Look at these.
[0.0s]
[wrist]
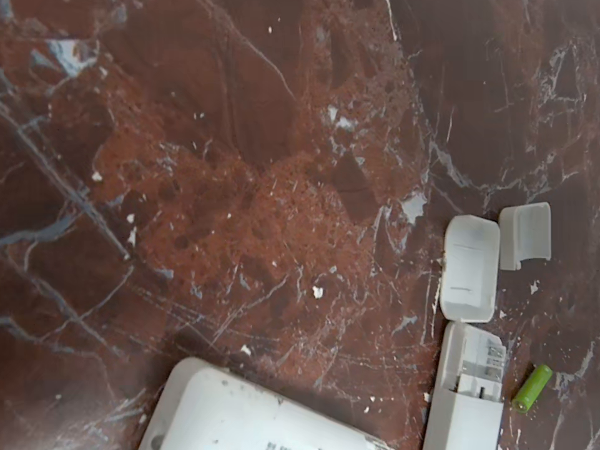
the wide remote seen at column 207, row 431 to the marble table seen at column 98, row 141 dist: 9.1 cm.
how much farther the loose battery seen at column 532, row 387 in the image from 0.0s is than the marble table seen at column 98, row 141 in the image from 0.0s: 19.1 cm.
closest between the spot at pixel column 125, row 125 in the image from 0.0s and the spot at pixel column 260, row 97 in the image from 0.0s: The spot at pixel column 125, row 125 in the image from 0.0s.
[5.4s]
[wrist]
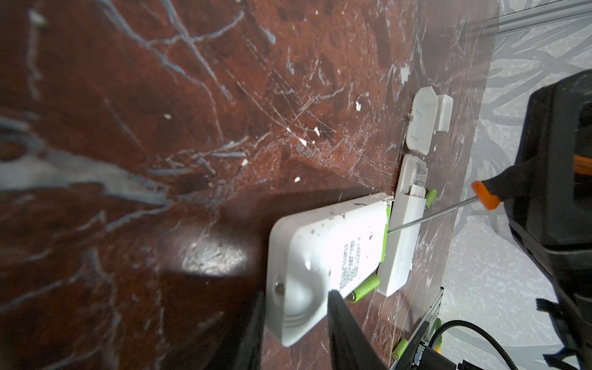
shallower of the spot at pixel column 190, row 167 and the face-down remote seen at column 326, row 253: The spot at pixel column 190, row 167.
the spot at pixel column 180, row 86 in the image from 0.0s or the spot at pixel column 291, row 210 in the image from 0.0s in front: The spot at pixel column 180, row 86 in the image from 0.0s.
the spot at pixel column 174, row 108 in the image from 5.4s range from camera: 6.1 cm.
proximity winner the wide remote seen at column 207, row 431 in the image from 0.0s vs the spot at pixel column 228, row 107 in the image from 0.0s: The wide remote seen at column 207, row 431 in the image from 0.0s.
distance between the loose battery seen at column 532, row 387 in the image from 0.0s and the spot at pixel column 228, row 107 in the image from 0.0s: 28.5 cm.
